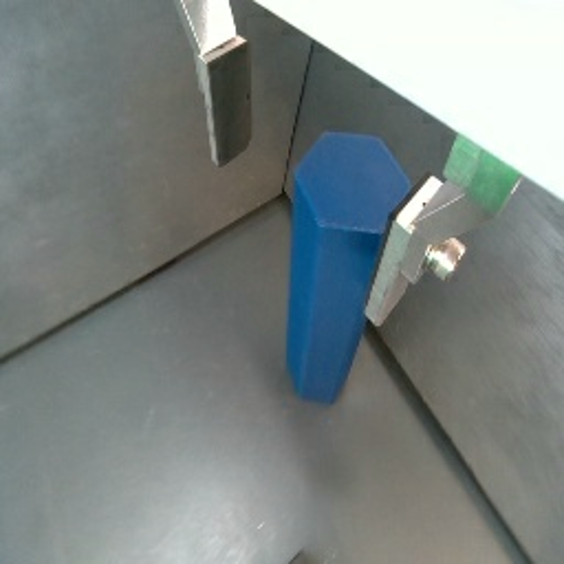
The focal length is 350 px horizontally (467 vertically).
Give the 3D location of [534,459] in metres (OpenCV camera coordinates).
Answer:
(0.159, 0.081, 0.210)

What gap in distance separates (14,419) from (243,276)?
0.637ft

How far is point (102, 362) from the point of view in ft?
0.91

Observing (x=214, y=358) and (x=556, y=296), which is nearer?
(x=556, y=296)

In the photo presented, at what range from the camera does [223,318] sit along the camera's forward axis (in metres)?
0.29

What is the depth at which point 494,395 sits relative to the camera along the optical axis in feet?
0.74

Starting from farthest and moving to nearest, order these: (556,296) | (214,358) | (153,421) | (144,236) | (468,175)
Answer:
(144,236), (214,358), (153,421), (556,296), (468,175)

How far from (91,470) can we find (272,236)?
0.20m

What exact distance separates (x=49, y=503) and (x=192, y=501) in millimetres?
97

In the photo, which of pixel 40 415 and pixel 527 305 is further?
pixel 40 415

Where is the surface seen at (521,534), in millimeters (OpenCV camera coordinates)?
(152, 116, 212)

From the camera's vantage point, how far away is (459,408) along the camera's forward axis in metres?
0.24

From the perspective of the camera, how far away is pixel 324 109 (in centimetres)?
32.1

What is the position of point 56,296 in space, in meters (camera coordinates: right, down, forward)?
(-0.178, 0.007, 0.278)

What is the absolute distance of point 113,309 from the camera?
0.972 ft

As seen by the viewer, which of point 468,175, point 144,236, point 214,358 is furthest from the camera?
point 144,236

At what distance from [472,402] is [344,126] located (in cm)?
19.5

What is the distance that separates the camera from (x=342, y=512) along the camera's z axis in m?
0.23

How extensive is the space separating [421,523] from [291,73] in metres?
0.30

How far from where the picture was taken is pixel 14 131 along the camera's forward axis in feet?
0.83

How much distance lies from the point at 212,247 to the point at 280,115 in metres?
0.12

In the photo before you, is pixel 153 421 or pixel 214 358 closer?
pixel 153 421

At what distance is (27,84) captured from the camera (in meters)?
0.25
